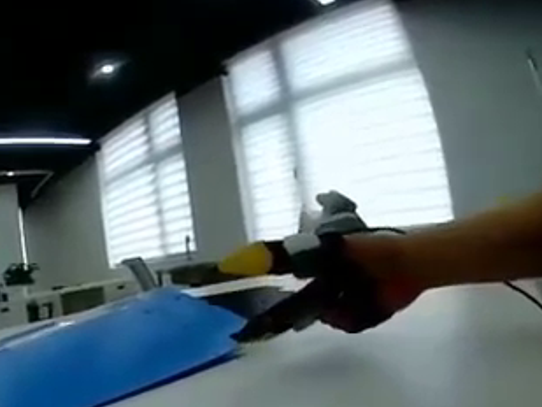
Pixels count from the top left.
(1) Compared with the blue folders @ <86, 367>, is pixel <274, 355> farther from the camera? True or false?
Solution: true
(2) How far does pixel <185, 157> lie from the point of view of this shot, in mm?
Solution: 3621 millimeters
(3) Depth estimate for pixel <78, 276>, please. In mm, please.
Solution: 4971 millimeters
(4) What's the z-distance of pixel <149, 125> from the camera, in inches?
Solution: 156.8 inches
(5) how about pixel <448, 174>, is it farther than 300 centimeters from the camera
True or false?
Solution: false
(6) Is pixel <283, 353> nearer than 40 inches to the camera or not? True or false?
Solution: true
